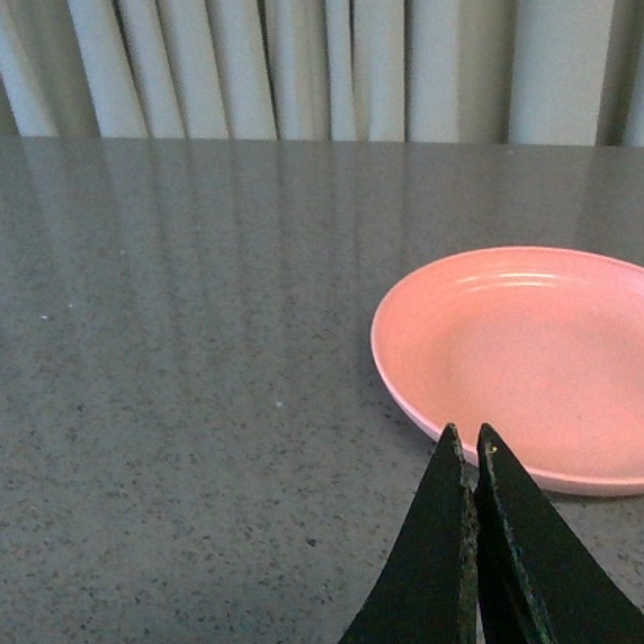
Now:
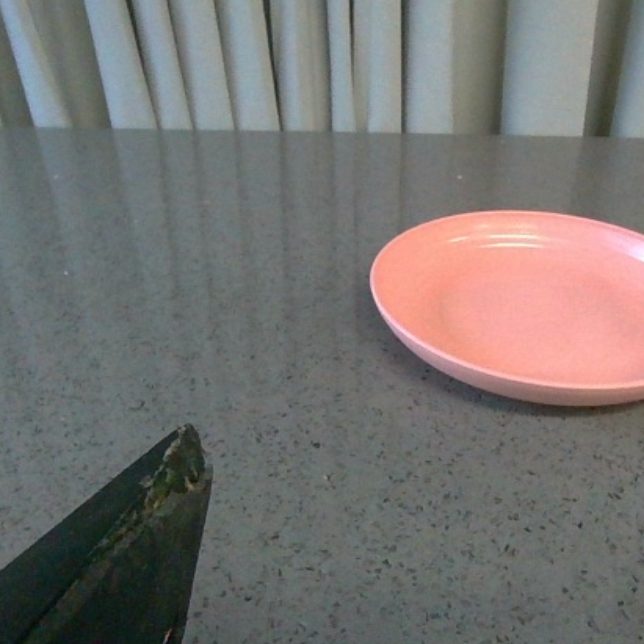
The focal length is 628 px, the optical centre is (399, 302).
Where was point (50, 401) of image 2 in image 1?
[21, 485]
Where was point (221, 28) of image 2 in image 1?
[214, 32]
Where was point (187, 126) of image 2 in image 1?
[179, 134]
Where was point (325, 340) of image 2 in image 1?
[322, 404]
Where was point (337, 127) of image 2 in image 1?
[337, 136]
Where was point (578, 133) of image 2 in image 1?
[590, 143]
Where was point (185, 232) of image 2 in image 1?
[174, 265]
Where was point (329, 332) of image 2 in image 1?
[327, 394]
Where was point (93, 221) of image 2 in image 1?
[76, 251]
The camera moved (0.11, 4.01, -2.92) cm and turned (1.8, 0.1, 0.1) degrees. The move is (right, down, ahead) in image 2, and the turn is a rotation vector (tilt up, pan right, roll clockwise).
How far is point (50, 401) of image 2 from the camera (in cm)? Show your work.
In image 1: (21, 485)
Lens distortion: small
With the camera's turn undone = (21, 485) rotated by (-1.8, -0.1, -0.1) degrees = (16, 507)
Shift in y = 507 − 401 = 106 px
Pixels from centre = 507 − 302 = 205 px
Depth = (focal length × move down − pixels from centre × move ahead) ÷ shift = (628 × 4.01 − 205 × (-2.92)) ÷ 106 = (2518.28 − (-598.6)) ÷ 106 = 3116.88 ÷ 106 = 29.4 cm
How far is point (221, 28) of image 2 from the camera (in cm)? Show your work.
In image 1: (214, 32)
Lens distortion: small
With the camera's turn undone = (214, 32) rotated by (-1.8, -0.1, -0.1) degrees = (215, 55)
Shift in y = 55 − 28 = 27 px
Pixels from centre = 55 − 302 = -247 px
Depth = (focal length × move down − pixels from centre × move ahead) ÷ shift = (628 × 4.01 − (-247) × (-2.92)) ÷ 27 = (2518.28 − 721.24) ÷ 27 = 1797.04 ÷ 27 = 66.6 cm
